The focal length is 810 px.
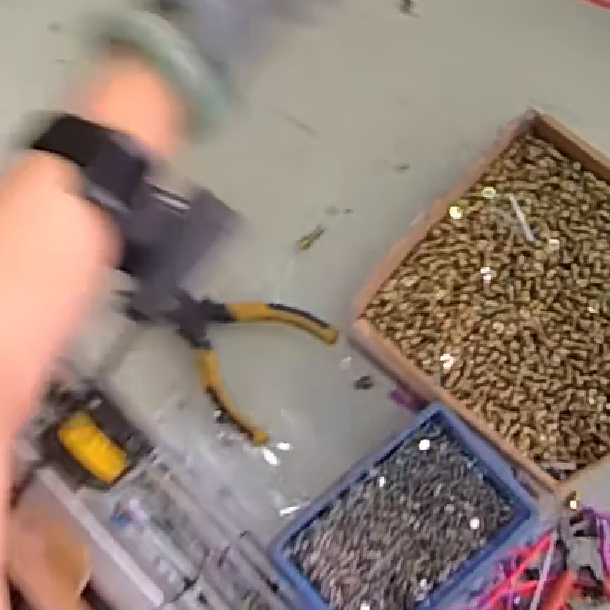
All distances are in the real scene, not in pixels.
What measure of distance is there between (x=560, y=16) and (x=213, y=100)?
1.268ft

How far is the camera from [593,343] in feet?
1.793

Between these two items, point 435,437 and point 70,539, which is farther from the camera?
point 435,437

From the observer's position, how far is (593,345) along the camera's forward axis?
54.6 cm

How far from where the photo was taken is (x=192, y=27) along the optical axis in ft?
1.231

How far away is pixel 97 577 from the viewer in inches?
18.20

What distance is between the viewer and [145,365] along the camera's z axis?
565 mm

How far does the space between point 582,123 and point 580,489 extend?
0.289 m

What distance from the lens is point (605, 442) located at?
0.518 meters

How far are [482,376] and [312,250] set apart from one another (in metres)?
0.154

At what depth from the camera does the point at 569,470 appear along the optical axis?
517 millimetres

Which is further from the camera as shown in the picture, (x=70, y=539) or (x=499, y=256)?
(x=499, y=256)

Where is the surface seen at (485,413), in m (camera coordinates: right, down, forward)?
(0.119, 0.072, 0.527)

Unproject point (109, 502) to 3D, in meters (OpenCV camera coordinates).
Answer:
(-0.123, 0.125, 0.512)

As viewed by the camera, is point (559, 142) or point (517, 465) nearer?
point (517, 465)

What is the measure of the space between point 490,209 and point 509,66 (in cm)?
15.3

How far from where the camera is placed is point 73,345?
55.0 cm

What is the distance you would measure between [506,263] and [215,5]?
281 mm

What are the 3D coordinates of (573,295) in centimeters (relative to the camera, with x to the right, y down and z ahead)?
(18.8, -0.7, 55.4)

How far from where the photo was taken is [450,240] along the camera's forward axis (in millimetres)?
562

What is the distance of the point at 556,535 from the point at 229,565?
21.6 cm

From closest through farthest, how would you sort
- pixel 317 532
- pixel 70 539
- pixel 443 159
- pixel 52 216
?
1. pixel 52 216
2. pixel 70 539
3. pixel 317 532
4. pixel 443 159

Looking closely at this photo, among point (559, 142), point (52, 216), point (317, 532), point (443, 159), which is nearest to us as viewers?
point (52, 216)
